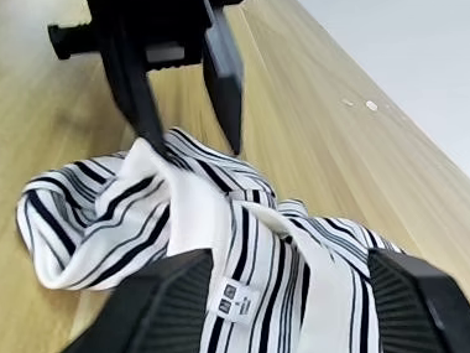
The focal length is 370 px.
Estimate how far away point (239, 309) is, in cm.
16.6
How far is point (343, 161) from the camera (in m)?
0.44
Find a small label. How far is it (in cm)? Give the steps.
Pixel: (236, 301)
Endpoints: (216, 293), (255, 310)
Size in the image = √((255 − 216)² + (310 − 293)²) = 43 px
Real size ≈ 2.0 cm
Distance from the camera = focal length × real size ÷ size in the image = 370 × 2.0 ÷ 43 = 17.2 cm
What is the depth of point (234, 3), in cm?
19.7
